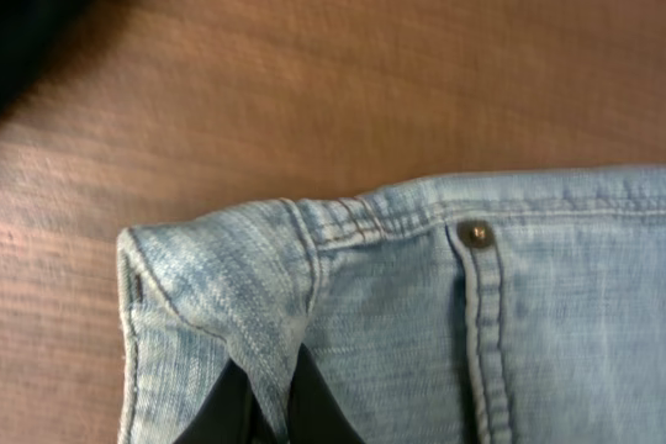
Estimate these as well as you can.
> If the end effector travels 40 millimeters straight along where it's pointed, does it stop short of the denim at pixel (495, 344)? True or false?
False.
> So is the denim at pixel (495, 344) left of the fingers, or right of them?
Right.
